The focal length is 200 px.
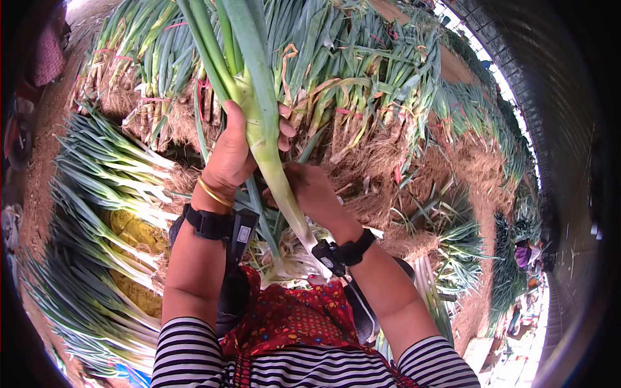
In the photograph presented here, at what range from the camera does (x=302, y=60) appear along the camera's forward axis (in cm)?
58.2

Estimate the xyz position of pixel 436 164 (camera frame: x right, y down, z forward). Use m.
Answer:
(1.026, -0.192, 1.265)

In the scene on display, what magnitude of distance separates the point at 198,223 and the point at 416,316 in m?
0.350

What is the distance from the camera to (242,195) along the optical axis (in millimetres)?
670

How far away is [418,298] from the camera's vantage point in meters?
0.247

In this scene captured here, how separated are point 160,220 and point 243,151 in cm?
65.3

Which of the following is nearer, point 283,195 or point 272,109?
point 272,109

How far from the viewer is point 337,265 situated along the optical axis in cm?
31.3

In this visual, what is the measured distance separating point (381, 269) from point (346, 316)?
0.252 metres

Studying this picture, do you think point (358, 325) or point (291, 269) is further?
point (291, 269)

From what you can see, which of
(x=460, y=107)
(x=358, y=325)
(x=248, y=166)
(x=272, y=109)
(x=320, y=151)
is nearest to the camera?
(x=272, y=109)

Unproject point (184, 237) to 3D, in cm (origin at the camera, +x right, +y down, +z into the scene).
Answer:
(-15.8, 6.5, 22.7)

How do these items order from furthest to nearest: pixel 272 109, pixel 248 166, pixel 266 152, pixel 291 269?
pixel 291 269 > pixel 248 166 > pixel 266 152 > pixel 272 109

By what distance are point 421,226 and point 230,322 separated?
119.6 centimetres

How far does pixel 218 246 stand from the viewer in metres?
0.252

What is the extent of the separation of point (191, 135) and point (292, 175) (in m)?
0.531

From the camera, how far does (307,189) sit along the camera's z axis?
11.15 inches

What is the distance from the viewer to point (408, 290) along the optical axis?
254 millimetres

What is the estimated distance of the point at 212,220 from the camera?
238 millimetres

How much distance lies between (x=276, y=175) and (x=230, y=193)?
0.070 meters

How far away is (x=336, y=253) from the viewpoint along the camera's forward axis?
0.306 m

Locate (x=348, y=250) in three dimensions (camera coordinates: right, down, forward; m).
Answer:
(0.069, 0.091, 0.279)

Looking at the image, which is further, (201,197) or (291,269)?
(291,269)
